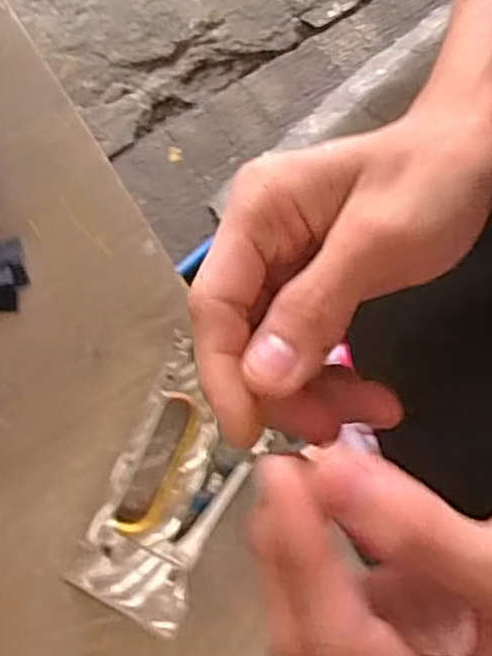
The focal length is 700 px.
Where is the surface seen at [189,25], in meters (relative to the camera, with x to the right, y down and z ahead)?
(-0.118, -0.632, 1.370)

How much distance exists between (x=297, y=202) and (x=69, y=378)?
0.352 meters

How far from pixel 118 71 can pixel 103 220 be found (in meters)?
0.957

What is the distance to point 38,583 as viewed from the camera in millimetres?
519

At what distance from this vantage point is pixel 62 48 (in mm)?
1343

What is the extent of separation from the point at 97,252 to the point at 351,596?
0.378m

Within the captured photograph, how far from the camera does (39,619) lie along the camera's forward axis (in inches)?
20.44

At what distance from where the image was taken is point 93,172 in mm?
527

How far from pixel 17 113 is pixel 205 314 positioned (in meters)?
0.396

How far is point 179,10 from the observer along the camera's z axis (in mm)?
1372

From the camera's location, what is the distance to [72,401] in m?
0.520

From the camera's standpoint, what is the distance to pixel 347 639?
183mm

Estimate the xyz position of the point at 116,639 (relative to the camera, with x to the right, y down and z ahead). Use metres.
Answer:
(-0.091, 0.202, 0.522)

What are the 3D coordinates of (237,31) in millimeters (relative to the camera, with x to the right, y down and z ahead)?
(-17, -619, 1380)

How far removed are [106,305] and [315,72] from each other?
102.3 centimetres

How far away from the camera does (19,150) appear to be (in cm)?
51.6

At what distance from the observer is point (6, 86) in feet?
1.726
